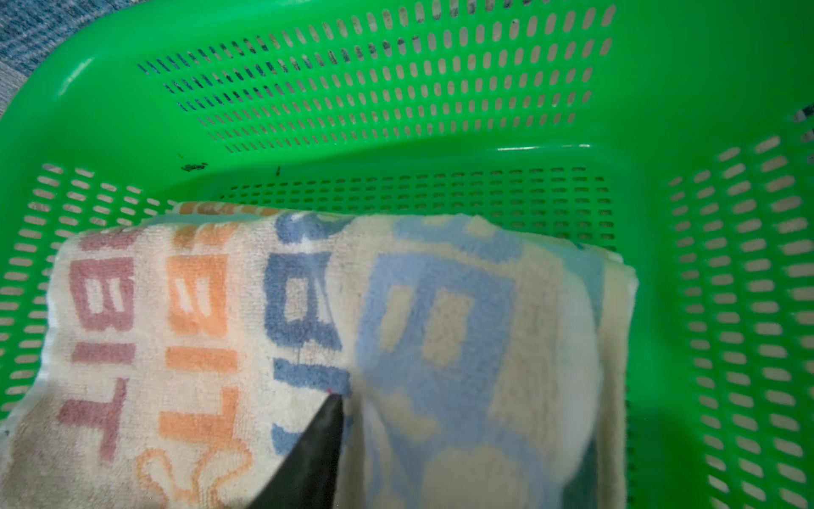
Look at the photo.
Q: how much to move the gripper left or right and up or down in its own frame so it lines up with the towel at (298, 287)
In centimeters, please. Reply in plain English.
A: Shift 4.0 cm left and 2.5 cm up.
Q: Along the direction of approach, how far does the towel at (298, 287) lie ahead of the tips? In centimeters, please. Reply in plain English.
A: About 3.3 cm.
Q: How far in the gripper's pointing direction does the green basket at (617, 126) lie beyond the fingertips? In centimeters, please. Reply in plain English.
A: It's 10.1 cm.
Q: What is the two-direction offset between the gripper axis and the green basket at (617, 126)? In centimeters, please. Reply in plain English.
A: It's 11.6 cm right and 7.4 cm up.
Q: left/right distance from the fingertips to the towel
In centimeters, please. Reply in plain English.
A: 4.0 cm left, approximately.
